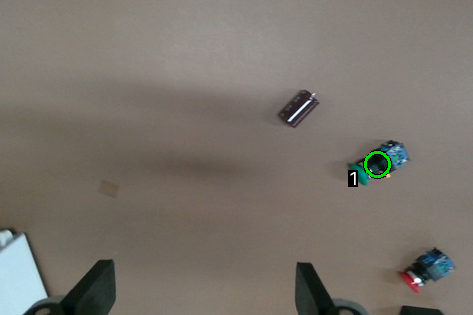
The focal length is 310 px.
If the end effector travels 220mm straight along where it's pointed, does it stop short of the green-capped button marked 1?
Yes.
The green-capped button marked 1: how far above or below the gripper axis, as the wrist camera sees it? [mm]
up by 12
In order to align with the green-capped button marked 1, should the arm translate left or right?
right
